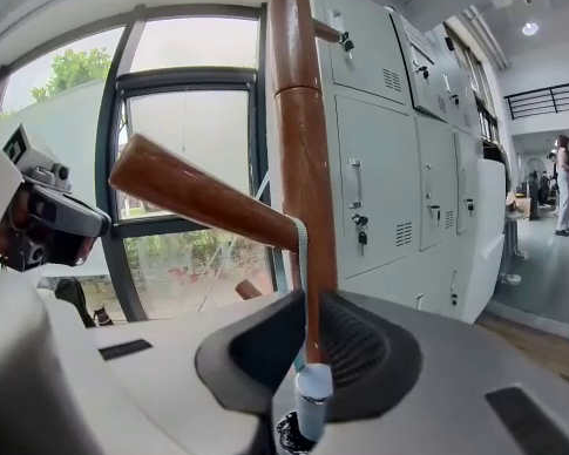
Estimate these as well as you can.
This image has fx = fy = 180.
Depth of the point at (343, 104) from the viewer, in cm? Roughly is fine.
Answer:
32 centimetres
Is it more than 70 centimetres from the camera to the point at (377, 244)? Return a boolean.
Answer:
false
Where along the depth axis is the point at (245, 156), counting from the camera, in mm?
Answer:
1036 millimetres
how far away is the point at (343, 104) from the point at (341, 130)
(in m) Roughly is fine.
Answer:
0.06 metres
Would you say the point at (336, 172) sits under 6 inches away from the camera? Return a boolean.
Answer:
false
